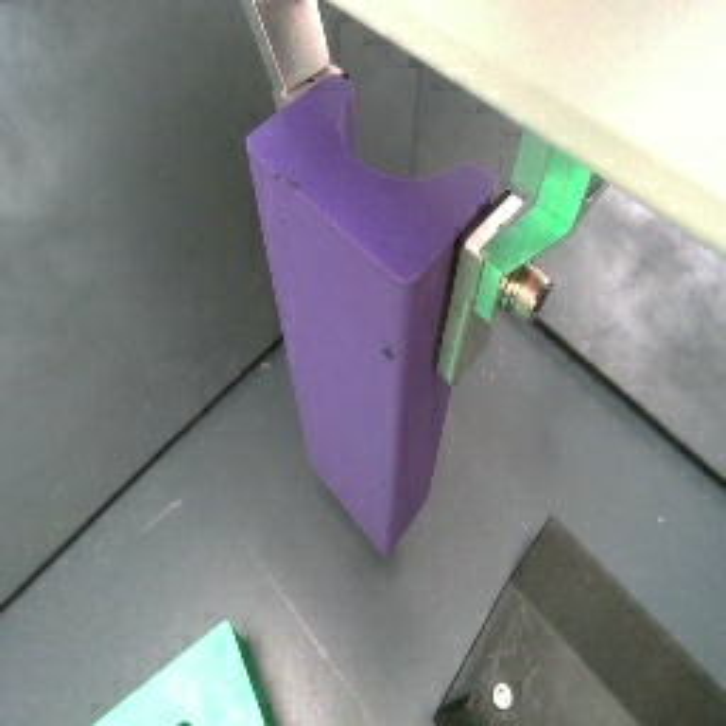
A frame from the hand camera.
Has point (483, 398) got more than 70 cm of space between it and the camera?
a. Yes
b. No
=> b
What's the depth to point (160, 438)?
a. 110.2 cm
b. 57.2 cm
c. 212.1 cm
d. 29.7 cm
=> d
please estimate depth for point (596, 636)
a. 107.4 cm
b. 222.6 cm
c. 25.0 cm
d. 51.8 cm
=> c
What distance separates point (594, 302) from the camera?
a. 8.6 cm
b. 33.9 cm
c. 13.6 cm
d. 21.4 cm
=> b
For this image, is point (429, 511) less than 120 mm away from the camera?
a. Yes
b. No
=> b
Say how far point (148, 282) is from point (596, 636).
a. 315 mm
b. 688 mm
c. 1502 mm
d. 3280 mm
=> a
